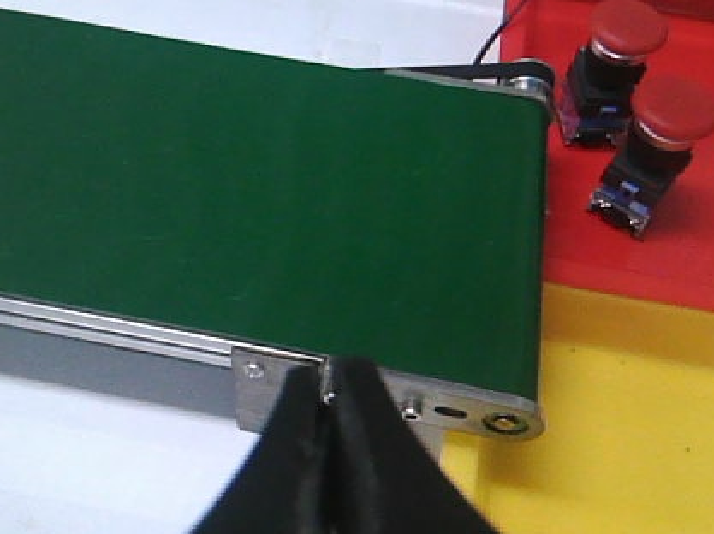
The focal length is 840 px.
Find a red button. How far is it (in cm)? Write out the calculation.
Location: (627, 26)
Opposite edges: (591, 28), (666, 28)
Apparent size = 666 − 591 = 75 px
Real size ≈ 3.5 cm
Distance = focal length × real size ÷ apparent size = 840 × 3.5 ÷ 75 = 39.2 cm
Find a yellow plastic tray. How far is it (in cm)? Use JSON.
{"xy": [696, 488], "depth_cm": 34.8}
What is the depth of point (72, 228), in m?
0.332
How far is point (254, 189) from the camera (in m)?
0.348
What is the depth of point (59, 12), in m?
0.511
